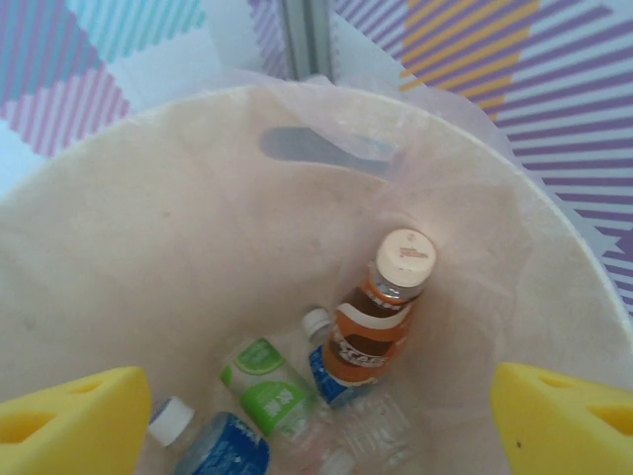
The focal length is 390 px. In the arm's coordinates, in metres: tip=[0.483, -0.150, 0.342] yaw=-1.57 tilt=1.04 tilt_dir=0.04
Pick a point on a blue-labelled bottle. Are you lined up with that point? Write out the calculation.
Blue-labelled bottle: pixel (226, 445)
Going straight down, the gripper lands at: (341, 462)
Gap right in the picture ≈ -0.083 m
Gap up in the picture ≈ 0.009 m
Picture right, in the arm's axes = (cos(yaw), sin(yaw)) = (cos(-1.57), sin(-1.57)) = (0.001, -1.000)
Picture up, in the arm's axes = (-sin(yaw), cos(yaw)) = (1.000, 0.001)
Move = gap right × picture right + gap up × picture up = -0.083 × (0.001, -1.000) + 0.009 × (1.000, 0.001) = (0.009, 0.083) m
Target = tip + move = (0.483, -0.150) + (0.009, 0.083) = (0.492, -0.067) m
Distance to move = √(0.009² + 0.083²) = 0.083 m
Lined up (within 0.02 m)? 0.083 ≥ 0.02, so no
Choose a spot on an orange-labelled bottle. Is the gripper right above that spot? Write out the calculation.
Orange-labelled bottle: pixel (376, 332)
Going straight down, the gripper lands at: (341, 462)
Gap right in the picture ≈ 0.029 m
Gap up in the picture ≈ 0.070 m
Picture right, in the arm's axes = (cos(yaw), sin(yaw)) = (cos(-1.57), sin(-1.57)) = (0.001, -1.000)
Picture up, in the arm's axes = (-sin(yaw), cos(yaw)) = (1.000, 0.001)
Move = gap right × picture right + gap up × picture up = 0.029 × (0.001, -1.000) + 0.070 × (1.000, 0.001) = (0.070, -0.029) m
Target = tip + move = (0.483, -0.150) + (0.070, -0.029) = (0.553, -0.179) m
Distance to move = √(0.070² + (-0.029)²) = 0.076 m
Lined up (within 0.02 m)? 0.076 ≥ 0.02, so no
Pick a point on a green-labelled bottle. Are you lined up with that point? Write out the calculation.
Green-labelled bottle: pixel (267, 391)
Going straight down, the gripper lands at: (341, 462)
Gap right in the picture ≈ -0.063 m
Gap up in the picture ≈ 0.056 m
Picture right, in the arm's axes = (cos(yaw), sin(yaw)) = (cos(-1.57), sin(-1.57)) = (0.001, -1.000)
Picture up, in the arm's axes = (-sin(yaw), cos(yaw)) = (1.000, 0.001)
Move = gap right × picture right + gap up × picture up = -0.063 × (0.001, -1.000) + 0.056 × (1.000, 0.001) = (0.056, 0.063) m
Target = tip + move = (0.483, -0.150) + (0.056, 0.063) = (0.539, -0.087) m
Distance to move = √(0.056² + 0.063²) = 0.084 m
Lined up (within 0.02 m)? 0.084 ≥ 0.02, so no
